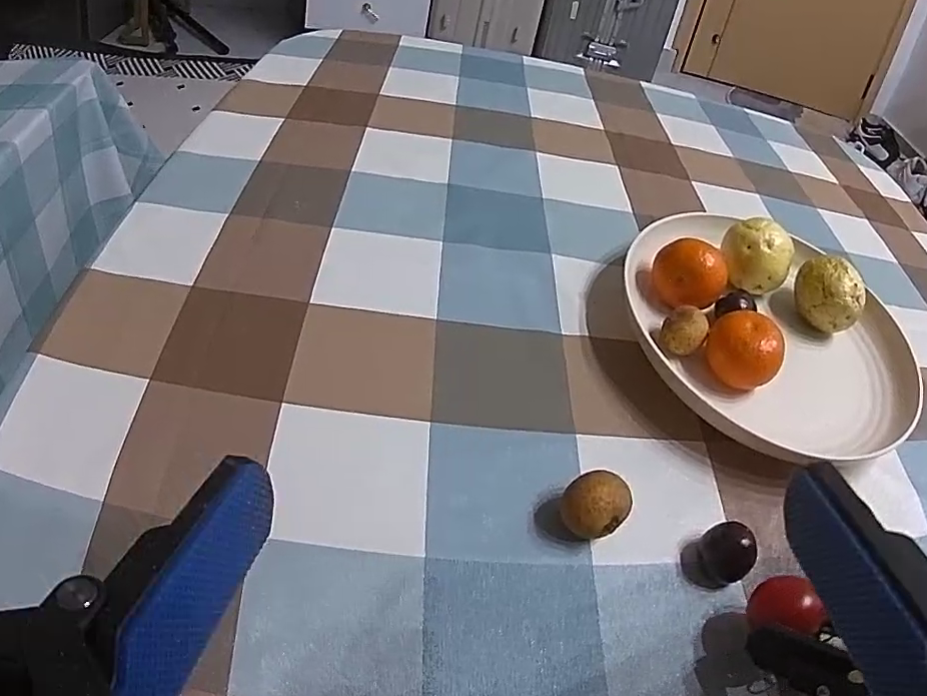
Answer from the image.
**I need the width of the small brown fruit at pixel (595, 504). No need to be exact. Answer in a sentence.**
Measured across, the small brown fruit at pixel (595, 504) comes to 3 cm.

**Of the two, the small brown fruit at pixel (595, 504) and the cream plate at pixel (845, 396), which is closest to the camera? Answer in a sentence.**
In the comparison between the small brown fruit at pixel (595, 504) and the cream plate at pixel (845, 396), the closer to the camera is the small brown fruit.

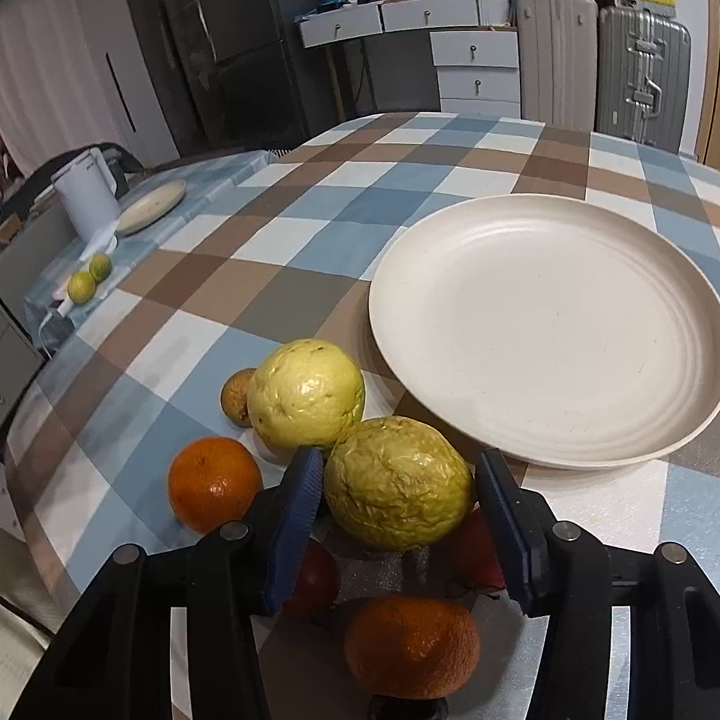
**I need the width of the wrinkled yellow-green fruit at pixel (396, 487). No need to be exact. Answer in a sentence.**
Measured across, the wrinkled yellow-green fruit at pixel (396, 487) comes to 4 cm.

**Of the two, the red fruit at pixel (317, 588) and the cream plate at pixel (152, 206), which is closest to the camera? Answer in a sentence.**
In the comparison between the red fruit at pixel (317, 588) and the cream plate at pixel (152, 206), the closer to the camera is the red fruit.

